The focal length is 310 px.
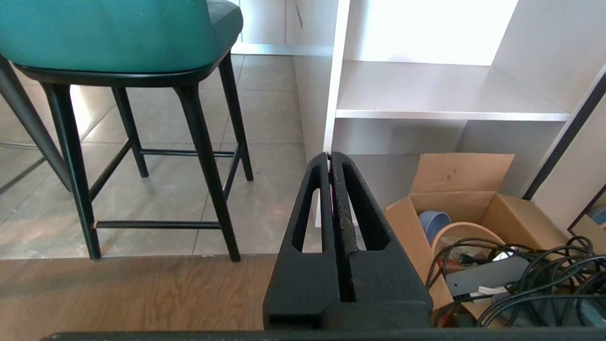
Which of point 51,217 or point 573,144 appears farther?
point 51,217

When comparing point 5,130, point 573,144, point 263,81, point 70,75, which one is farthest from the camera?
point 263,81

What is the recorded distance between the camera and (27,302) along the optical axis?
2.437 ft

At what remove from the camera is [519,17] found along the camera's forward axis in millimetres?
803

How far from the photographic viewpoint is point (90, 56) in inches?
19.47

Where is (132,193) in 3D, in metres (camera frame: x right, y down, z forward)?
(-0.606, 0.077, 1.064)

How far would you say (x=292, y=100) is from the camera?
171.7cm

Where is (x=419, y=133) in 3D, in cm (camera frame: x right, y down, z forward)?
(40.6, -13.5, 106.6)

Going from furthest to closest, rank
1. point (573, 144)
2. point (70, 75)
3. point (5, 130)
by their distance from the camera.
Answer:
point (5, 130), point (573, 144), point (70, 75)

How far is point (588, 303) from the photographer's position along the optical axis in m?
0.424

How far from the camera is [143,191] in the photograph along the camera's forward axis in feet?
3.541

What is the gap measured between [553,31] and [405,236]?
59.6 centimetres

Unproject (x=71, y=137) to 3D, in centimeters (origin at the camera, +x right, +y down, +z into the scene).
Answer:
(-50.8, -7.5, 65.5)

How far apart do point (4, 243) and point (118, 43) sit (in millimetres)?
807

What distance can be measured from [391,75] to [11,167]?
1.411 m

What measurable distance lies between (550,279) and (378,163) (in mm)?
607

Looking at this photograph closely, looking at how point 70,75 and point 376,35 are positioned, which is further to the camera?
point 376,35

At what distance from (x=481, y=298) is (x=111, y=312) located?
0.827 meters

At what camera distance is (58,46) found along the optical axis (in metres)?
0.482

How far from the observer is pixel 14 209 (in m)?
0.980

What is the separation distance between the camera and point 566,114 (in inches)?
26.08

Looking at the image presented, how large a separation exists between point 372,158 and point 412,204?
360mm

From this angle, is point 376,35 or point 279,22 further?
point 279,22
